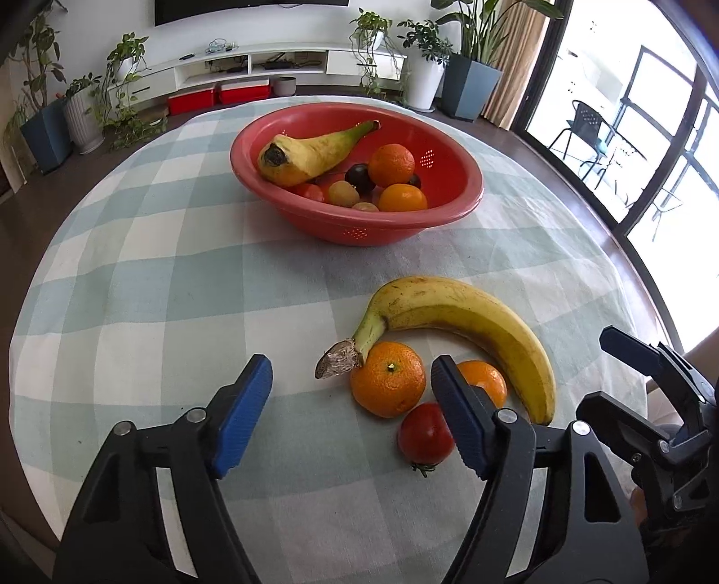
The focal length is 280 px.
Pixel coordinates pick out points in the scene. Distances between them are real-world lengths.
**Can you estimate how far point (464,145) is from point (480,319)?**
Best guess: 32.5 cm.

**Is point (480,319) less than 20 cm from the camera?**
yep

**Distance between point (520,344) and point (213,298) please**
~18.9 cm

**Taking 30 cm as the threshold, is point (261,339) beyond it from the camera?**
nope

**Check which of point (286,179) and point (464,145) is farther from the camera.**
That would be point (464,145).

